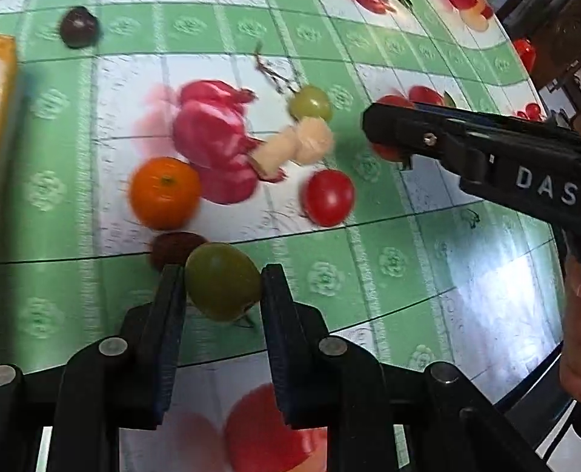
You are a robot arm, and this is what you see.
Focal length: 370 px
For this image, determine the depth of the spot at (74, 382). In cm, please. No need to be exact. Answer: It's about 6 cm away.
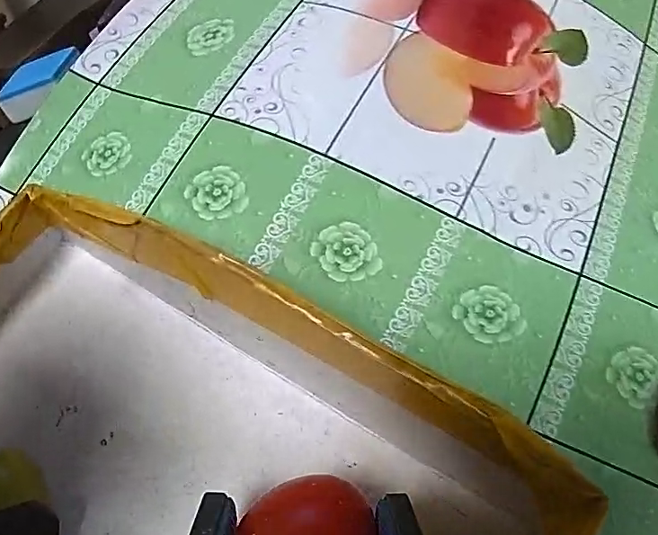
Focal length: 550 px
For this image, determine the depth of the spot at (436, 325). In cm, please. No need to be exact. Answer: It's about 16 cm away.
